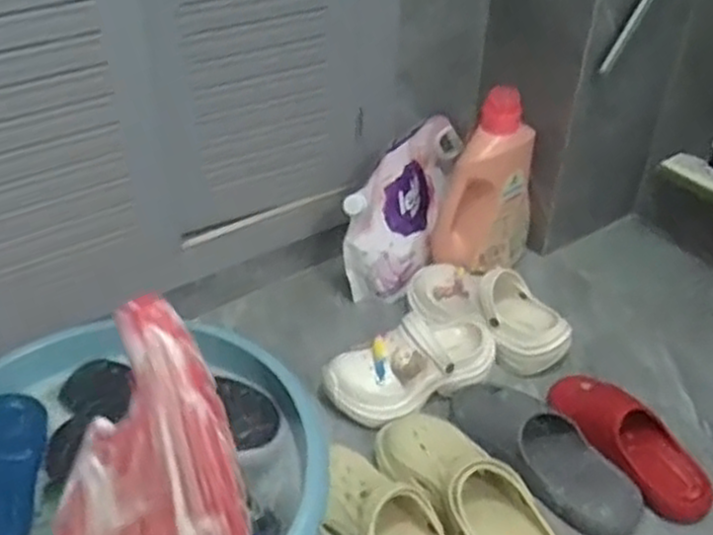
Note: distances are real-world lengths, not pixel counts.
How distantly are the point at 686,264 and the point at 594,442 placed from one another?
0.481 m

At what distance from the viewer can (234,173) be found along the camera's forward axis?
3.635 feet

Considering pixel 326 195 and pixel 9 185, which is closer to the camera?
pixel 9 185

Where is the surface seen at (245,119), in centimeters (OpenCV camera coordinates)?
(-15.8, -21.0, 108.6)

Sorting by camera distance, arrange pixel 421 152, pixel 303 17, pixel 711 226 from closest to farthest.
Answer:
1. pixel 303 17
2. pixel 421 152
3. pixel 711 226

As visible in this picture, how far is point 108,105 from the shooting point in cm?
95.6

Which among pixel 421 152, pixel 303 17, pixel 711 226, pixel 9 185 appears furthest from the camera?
pixel 711 226

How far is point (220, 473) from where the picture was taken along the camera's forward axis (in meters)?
0.272

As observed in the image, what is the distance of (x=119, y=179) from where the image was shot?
1.005 meters

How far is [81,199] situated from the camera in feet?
3.240

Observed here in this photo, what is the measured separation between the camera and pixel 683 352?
1211 mm

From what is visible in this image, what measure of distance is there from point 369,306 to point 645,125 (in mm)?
611

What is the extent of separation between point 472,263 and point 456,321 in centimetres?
15.8

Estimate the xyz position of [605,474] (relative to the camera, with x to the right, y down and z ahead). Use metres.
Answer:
(0.318, 0.264, 0.977)

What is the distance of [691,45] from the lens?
4.144 ft

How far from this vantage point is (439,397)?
1121 millimetres

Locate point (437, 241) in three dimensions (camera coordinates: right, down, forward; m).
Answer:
(0.136, -0.044, 1.274)

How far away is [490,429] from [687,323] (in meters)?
0.433

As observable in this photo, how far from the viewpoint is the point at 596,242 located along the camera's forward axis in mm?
1363

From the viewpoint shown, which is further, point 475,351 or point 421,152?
point 421,152

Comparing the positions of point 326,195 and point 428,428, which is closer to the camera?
point 428,428

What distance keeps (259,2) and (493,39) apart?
45.2cm

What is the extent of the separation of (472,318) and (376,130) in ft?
1.138
